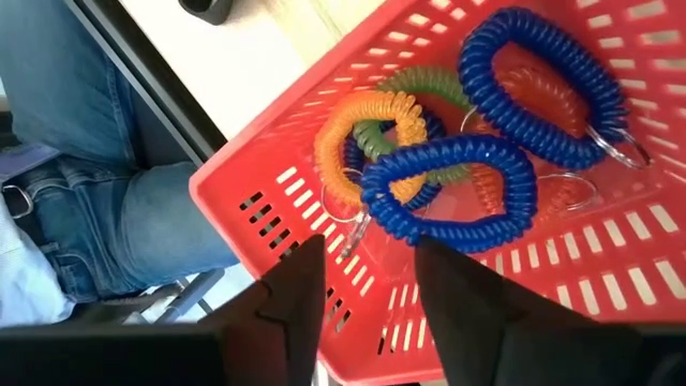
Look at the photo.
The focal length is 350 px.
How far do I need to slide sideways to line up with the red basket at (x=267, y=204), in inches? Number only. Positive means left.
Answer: 1.7
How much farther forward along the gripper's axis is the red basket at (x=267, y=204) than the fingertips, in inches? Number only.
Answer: 1.9
